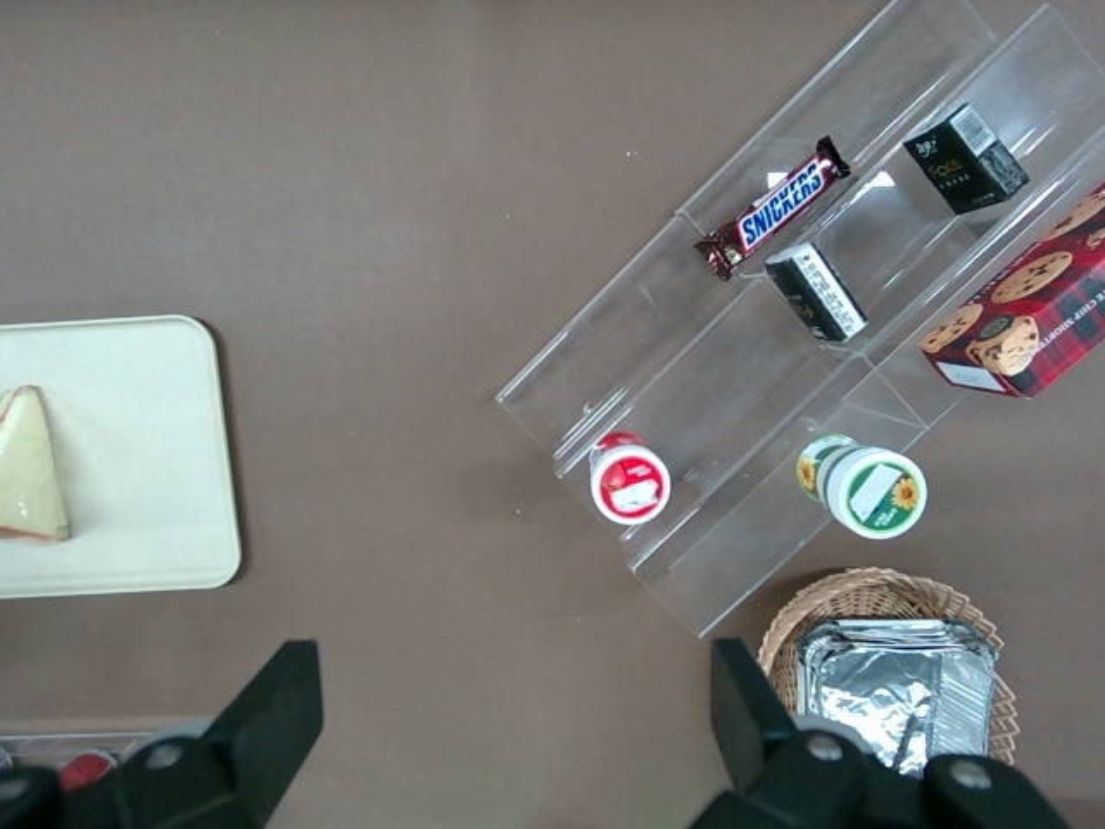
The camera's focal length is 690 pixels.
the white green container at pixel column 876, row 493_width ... 0.048 m.
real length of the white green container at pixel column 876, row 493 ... 0.081 m.
